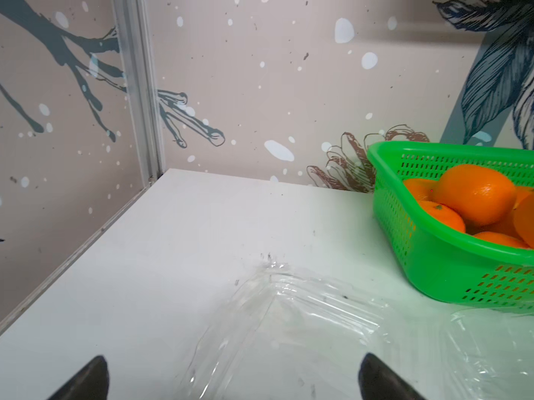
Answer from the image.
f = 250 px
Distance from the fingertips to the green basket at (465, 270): 264 millimetres.
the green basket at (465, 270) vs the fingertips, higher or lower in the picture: Higher.
